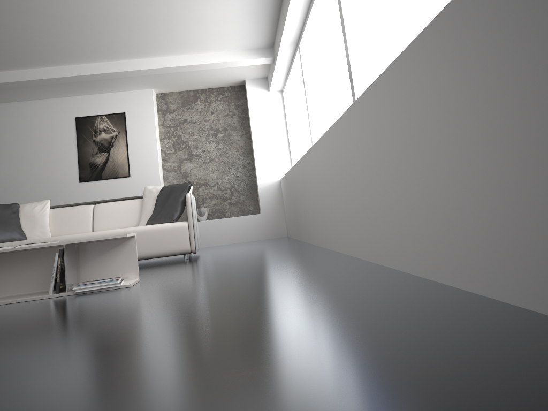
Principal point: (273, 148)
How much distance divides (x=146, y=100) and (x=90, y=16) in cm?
264

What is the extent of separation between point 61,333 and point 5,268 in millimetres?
1709

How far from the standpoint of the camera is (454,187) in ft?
4.94

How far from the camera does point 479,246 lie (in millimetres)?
1389

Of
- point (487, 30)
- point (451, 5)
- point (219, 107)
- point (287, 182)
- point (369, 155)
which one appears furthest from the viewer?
point (219, 107)

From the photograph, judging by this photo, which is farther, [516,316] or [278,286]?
[278,286]

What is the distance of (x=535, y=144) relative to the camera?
1078mm

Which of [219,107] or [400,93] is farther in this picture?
[219,107]

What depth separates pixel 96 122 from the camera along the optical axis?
7.16m

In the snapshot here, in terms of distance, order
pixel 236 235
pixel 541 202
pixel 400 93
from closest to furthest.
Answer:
pixel 541 202 → pixel 400 93 → pixel 236 235

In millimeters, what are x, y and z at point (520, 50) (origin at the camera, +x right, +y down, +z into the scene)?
(574, -229, 1095)

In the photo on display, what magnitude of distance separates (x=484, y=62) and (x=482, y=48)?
4 cm

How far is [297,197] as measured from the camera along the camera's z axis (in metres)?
5.44

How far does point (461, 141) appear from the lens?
1.43m

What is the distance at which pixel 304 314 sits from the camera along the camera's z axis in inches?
57.0

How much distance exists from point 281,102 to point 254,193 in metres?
1.50

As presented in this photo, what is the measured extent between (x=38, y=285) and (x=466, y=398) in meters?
2.98

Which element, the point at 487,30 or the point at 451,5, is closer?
the point at 487,30

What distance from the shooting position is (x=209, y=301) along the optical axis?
1918 mm

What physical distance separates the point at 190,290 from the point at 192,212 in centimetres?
246

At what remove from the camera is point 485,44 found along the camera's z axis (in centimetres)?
124

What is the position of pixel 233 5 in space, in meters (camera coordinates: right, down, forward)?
(-0.42, -1.48, 4.85)

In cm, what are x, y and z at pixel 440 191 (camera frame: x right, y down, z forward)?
(57, 15, 161)
